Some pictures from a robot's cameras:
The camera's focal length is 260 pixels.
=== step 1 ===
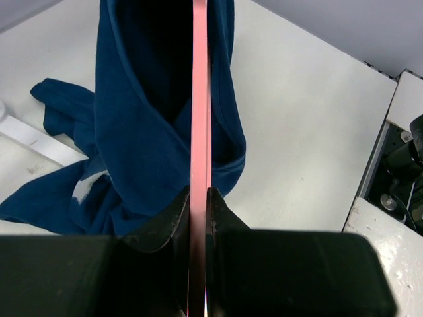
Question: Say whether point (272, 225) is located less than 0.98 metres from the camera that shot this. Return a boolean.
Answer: true

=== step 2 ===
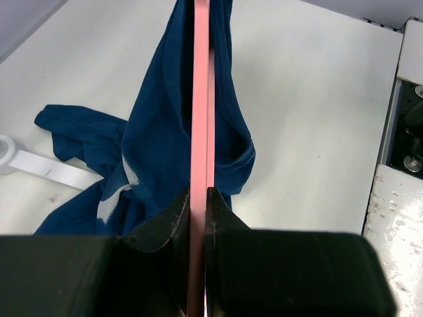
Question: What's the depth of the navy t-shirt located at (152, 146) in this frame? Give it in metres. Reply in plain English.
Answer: It's roughly 0.307 metres from the lens.

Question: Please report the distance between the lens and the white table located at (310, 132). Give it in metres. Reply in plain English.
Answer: That's 0.451 metres.

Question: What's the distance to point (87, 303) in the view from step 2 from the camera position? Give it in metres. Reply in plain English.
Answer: It's roughly 0.031 metres from the lens.

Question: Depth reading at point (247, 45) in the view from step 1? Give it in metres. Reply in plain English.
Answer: It's roughly 0.571 metres from the lens.

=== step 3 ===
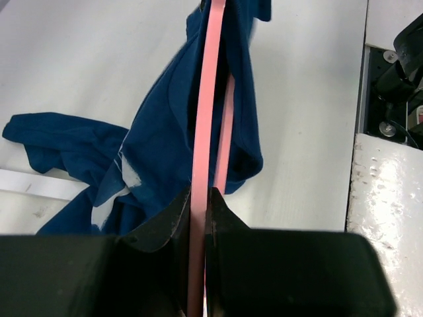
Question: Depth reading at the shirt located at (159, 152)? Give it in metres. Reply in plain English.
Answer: 0.313 metres or so.

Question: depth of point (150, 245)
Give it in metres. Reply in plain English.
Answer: Roughly 0.068 metres.

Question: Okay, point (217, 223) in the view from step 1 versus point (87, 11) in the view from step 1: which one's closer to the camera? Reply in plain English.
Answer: It looks like point (217, 223) in the view from step 1 is nearer.

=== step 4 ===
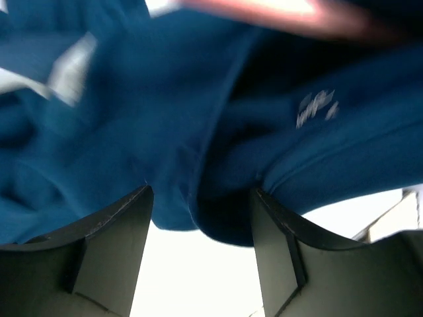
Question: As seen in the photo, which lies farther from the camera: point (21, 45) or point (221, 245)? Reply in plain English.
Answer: Point (221, 245) is further away.

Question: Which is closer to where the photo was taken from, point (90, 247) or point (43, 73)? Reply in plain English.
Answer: Point (90, 247), by the look of it.

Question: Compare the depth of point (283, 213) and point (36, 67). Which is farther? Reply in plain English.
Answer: Point (36, 67), by depth.

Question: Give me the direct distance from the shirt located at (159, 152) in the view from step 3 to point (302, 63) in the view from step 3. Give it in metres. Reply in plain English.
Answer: My estimate is 0.347 metres.

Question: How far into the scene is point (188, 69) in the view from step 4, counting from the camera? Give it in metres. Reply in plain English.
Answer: 0.161 metres or so.

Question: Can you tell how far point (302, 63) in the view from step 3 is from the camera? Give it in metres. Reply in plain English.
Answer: Roughly 0.492 metres.

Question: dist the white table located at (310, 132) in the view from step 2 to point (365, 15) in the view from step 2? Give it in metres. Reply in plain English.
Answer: Approximately 0.384 metres.

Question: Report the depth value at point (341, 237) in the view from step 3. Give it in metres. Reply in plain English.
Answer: It's 0.035 metres away.

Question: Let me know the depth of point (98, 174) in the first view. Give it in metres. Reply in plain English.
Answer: Roughly 0.329 metres from the viewpoint.

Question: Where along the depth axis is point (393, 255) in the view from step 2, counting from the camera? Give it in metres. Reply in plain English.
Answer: I'd say 0.370 metres.

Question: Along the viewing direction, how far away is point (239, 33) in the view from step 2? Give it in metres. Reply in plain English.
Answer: 0.542 metres or so.

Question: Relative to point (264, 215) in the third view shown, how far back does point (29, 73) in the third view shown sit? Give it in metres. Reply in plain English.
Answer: 0.060 metres farther.

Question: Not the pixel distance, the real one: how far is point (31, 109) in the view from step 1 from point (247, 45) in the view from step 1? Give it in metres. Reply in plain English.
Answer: 0.443 metres

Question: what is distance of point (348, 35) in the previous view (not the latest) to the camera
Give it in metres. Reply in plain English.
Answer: It's about 0.523 metres away.

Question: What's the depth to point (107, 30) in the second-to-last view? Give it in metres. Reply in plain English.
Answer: Around 0.491 metres.

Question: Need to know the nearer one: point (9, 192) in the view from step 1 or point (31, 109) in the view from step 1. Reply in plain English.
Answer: point (9, 192) in the view from step 1

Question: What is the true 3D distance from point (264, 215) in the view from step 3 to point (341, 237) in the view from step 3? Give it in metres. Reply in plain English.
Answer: 0.367 metres or so.

